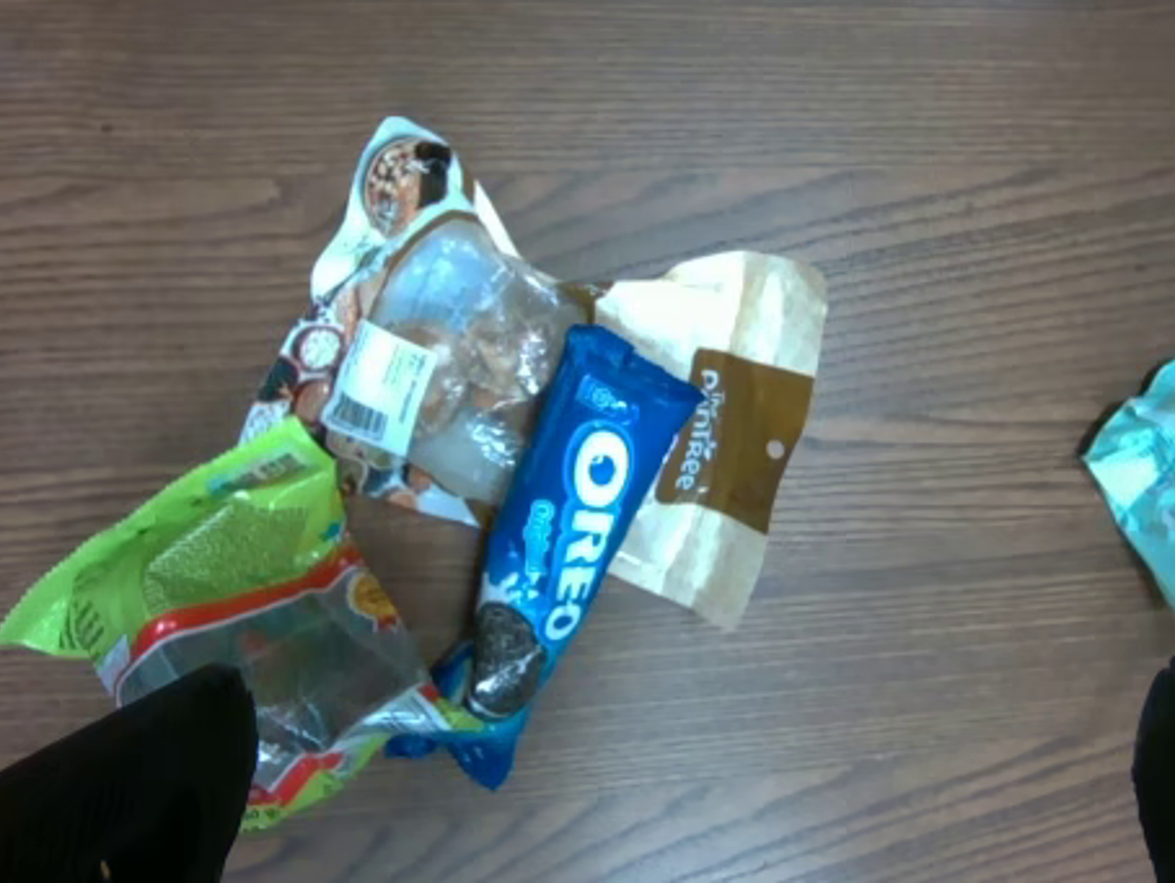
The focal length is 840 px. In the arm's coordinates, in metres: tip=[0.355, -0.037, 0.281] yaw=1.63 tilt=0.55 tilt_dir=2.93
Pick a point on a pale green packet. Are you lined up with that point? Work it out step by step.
Pale green packet: at (1165, 457)
Where the gripper would land: (584, 549)
Offset right in the picture ≈ 0.282 m
Offset up in the picture ≈ 0.040 m
Picture right, in the arm's axes = (cos(yaw), sin(yaw)) = (cos(1.63), sin(1.63)) = (-0.059, 0.998)
Picture up, in the arm's axes = (-sin(yaw), cos(yaw)) = (-0.998, -0.059)
Move = offset right × picture right + offset up × picture up = 0.282 × (-0.059, 0.998) + 0.040 × (-0.998, -0.059) = (-0.057, 0.279) m
New position = tip + move = (0.355, -0.037) + (-0.057, 0.279) = (0.298, 0.242) m
Length of the move = √((-0.057)² + 0.279²) = 0.285 m
Lined up (within 0.02 m)? 0.285 ≥ 0.02, so no
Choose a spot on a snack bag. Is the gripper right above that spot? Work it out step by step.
Snack bag: at (223, 581)
Where the gripper would land: (584, 549)
Offset right in the picture ≈ -0.132 m
Offset up in the picture ≈ -0.012 m
Picture right, in the arm's axes = (cos(yaw), sin(yaw)) = (cos(1.63), sin(1.63)) = (-0.059, 0.998)
Picture up, in the arm's axes = (-sin(yaw), cos(yaw)) = (-0.998, -0.059)
Move = offset right × picture right + offset up × picture up = -0.132 × (-0.059, 0.998) + (-0.012) × (-0.998, -0.059) = (0.020, -0.131) m
New position = tip + move = (0.355, -0.037) + (0.020, -0.131) = (0.375, -0.168) m
Length of the move = √(0.020² + (-0.131)²) = 0.133 m
Lined up (within 0.02 m)? 0.133 ≥ 0.02, so no
